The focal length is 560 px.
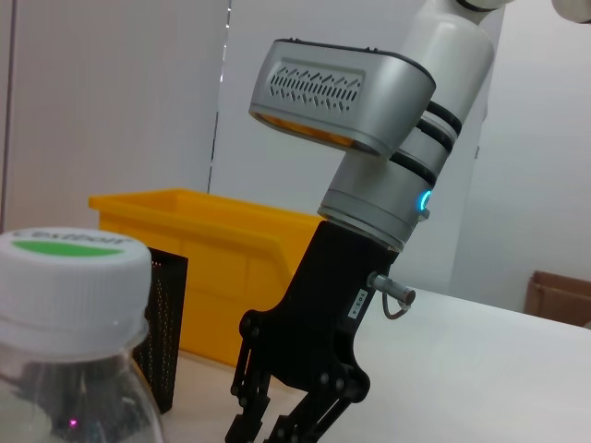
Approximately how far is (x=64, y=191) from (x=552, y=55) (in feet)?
7.381

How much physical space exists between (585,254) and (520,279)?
282 mm

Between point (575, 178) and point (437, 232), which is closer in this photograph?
point (437, 232)

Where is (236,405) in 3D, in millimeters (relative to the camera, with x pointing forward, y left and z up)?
(420, 39, -135)

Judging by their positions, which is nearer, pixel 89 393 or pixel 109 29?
pixel 89 393

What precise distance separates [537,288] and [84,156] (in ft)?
7.256

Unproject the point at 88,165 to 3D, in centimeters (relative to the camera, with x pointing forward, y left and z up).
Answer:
(64.5, 22.9, 6.7)

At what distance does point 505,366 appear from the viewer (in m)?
0.569

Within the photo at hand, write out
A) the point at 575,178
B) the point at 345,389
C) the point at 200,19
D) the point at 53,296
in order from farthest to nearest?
the point at 575,178 → the point at 200,19 → the point at 345,389 → the point at 53,296

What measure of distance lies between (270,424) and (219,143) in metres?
0.585

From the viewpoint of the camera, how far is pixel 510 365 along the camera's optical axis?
1.892ft

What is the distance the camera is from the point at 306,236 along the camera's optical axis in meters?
0.562

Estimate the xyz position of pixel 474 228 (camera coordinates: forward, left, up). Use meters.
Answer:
(2.521, -0.825, -0.018)

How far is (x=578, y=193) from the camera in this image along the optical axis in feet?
7.839

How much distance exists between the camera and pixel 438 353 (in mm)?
582

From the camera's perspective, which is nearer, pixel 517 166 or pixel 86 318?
pixel 86 318

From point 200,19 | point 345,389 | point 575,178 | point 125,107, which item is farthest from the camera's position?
point 575,178

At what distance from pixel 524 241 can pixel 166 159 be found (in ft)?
6.826

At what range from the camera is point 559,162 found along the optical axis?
2.388 m

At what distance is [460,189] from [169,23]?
0.462 meters

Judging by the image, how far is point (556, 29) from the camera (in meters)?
2.298

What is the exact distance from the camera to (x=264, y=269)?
0.446 metres

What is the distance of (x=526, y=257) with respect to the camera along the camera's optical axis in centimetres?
248.7
